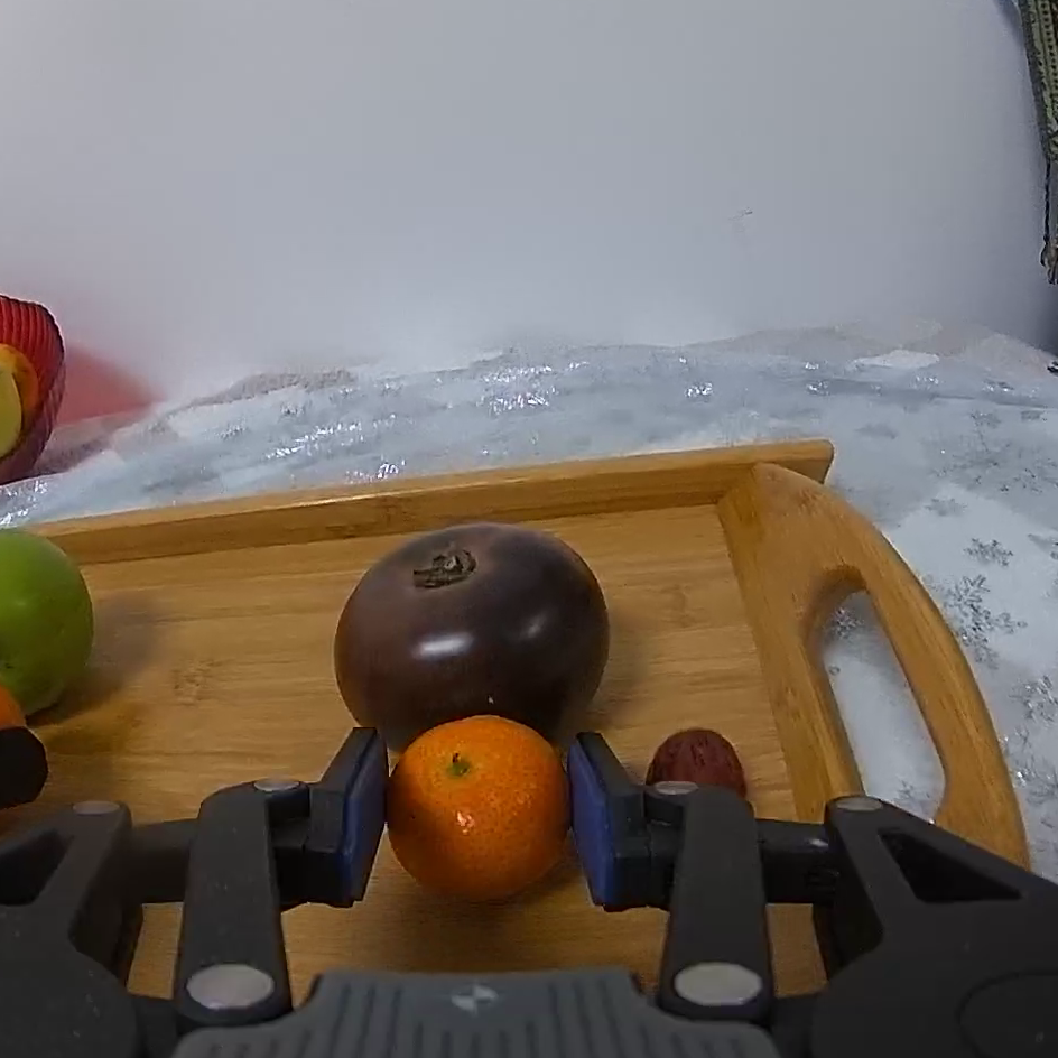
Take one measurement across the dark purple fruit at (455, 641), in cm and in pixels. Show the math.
True span ≈ 6.7 cm
Endpoints: (333, 653), (610, 626)
Span in pixels = sqrt((610 - 333)^2 + (653 - 626)^2) = 278 px
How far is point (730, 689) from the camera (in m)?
0.210
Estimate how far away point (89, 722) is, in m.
0.238
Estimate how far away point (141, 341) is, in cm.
60.5
